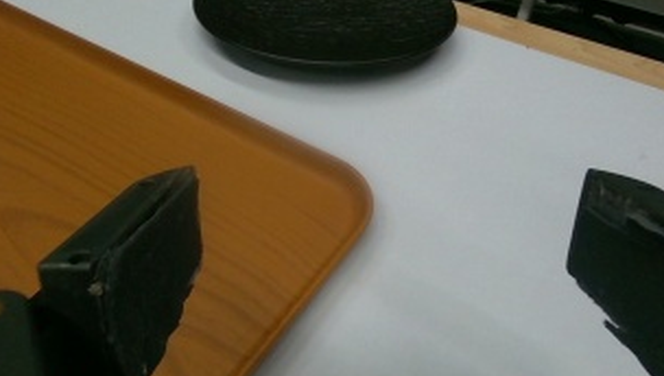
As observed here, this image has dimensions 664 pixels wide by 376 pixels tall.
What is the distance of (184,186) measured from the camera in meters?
0.085

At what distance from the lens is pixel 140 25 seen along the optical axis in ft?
1.231

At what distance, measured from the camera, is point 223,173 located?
0.258 m

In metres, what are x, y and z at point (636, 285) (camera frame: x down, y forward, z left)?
(0.016, 0.077, -0.050)

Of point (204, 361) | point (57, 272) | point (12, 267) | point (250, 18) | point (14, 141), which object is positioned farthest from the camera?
point (250, 18)

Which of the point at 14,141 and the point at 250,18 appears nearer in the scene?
the point at 14,141

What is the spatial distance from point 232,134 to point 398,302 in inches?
5.43

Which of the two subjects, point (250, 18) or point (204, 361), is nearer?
point (204, 361)

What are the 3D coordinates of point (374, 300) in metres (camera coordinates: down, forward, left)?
(0.050, 0.212, -0.019)

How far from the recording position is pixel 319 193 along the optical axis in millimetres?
251

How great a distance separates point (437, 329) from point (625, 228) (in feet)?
0.446

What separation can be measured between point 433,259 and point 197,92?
17.3 cm

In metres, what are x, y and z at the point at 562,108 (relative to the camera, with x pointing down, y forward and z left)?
(-0.055, 0.324, -0.160)

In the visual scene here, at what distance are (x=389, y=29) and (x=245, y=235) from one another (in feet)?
0.716

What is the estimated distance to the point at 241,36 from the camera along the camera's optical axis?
0.343 meters

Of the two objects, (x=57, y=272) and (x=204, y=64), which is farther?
(x=204, y=64)

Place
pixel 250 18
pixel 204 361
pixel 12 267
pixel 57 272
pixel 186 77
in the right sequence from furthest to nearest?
pixel 250 18 → pixel 186 77 → pixel 12 267 → pixel 204 361 → pixel 57 272

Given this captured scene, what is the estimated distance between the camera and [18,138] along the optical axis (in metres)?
0.268

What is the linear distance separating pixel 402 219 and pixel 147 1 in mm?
311

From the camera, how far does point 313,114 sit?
11.97 inches

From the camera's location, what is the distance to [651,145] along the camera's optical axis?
0.301 metres

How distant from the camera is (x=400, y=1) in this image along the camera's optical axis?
0.395 meters
